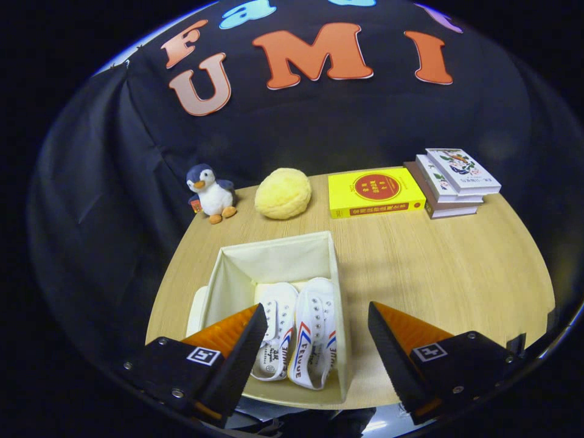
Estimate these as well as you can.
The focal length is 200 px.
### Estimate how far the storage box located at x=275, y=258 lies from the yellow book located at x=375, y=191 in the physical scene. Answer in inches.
About 14.1 inches

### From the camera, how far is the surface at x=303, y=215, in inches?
About 22.9 inches

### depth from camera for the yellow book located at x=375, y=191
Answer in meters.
About 0.511 meters

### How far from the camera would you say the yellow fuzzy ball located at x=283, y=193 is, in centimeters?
About 51.9 centimeters

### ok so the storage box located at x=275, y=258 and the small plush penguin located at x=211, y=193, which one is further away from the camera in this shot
The small plush penguin

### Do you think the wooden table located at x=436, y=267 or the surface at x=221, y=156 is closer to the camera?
The wooden table located at x=436, y=267

